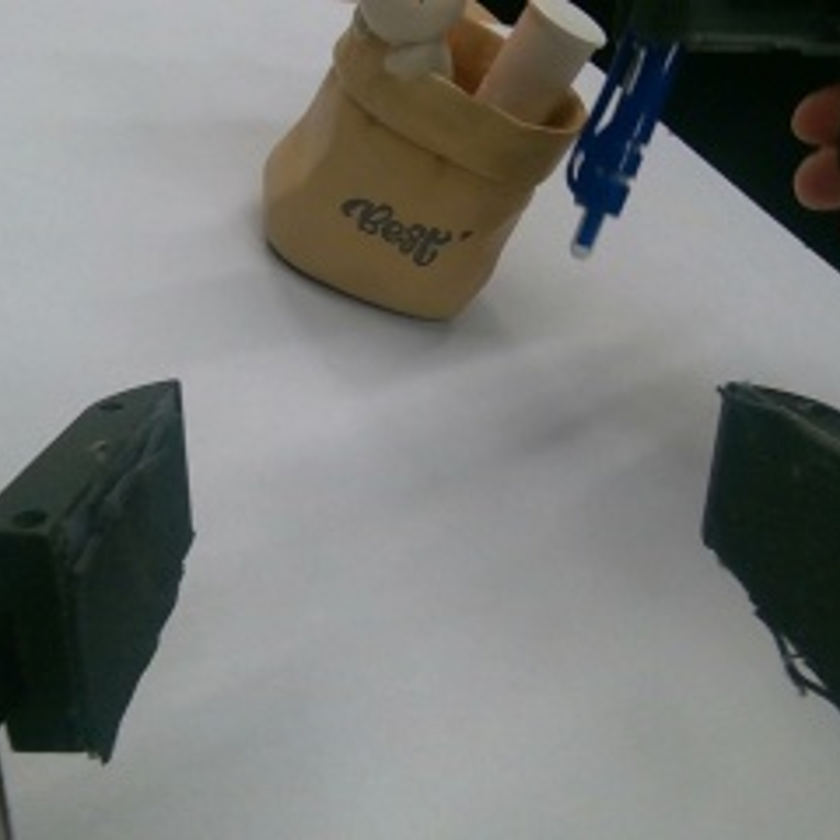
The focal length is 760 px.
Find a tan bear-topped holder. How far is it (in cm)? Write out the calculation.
Location: (404, 169)
Edges: (317, 102), (513, 224)
Span in the image = √((513 − 317)² + (224 − 102)²) = 231 px
Physical span ≈ 7.0 cm
Distance = focal length × physical span ÷ span in the image = 760 × 7.0 ÷ 231 = 23.0 cm
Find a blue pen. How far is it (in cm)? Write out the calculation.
Location: (603, 162)
Edges: (584, 133), (642, 156)
Span in the image = √((642 − 584)² + (156 − 133)²) = 62 px
Physical span ≈ 1.6 cm
Distance = focal length × physical span ÷ span in the image = 760 × 1.6 ÷ 62 = 19.6 cm
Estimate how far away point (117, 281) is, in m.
0.219
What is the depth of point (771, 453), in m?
0.090
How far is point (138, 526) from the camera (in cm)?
7.9
